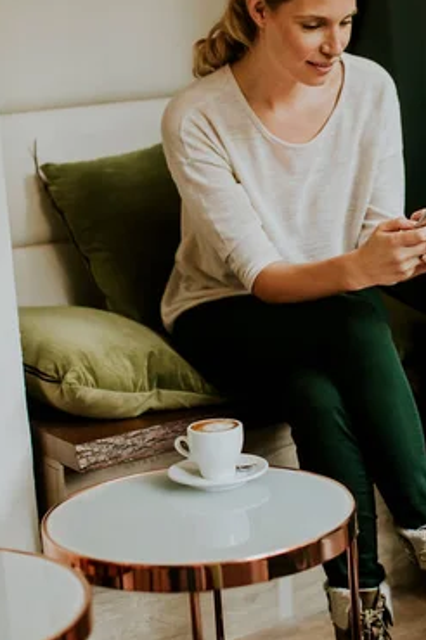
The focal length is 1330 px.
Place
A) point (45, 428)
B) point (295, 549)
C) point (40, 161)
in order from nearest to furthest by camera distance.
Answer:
1. point (295, 549)
2. point (45, 428)
3. point (40, 161)

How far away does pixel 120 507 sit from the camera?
181cm

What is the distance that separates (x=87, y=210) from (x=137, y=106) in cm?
33

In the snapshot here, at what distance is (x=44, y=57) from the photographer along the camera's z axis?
2806 mm

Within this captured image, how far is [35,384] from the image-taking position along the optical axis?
236 cm

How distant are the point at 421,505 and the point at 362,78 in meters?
0.80

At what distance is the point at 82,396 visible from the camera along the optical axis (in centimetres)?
228

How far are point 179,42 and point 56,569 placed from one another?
163 cm

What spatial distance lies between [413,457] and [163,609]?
0.55m

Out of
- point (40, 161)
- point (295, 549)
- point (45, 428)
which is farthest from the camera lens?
point (40, 161)

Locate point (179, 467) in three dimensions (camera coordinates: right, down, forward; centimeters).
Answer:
(-5, 21, 191)

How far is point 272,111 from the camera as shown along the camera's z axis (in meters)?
2.37

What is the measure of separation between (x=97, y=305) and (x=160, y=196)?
0.28 meters

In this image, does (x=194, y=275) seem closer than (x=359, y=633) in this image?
No

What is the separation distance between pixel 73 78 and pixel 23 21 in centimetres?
16

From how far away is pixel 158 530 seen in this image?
1715 millimetres

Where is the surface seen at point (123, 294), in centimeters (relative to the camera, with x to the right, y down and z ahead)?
(-18, -5, 264)

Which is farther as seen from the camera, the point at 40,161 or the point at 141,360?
the point at 40,161

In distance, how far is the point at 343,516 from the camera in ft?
5.65

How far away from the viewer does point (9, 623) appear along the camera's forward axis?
1492 millimetres

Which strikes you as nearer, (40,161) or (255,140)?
(255,140)

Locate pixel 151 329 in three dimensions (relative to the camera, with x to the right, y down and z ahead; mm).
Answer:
(-119, 18, 2586)

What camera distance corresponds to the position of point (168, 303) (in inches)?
99.5
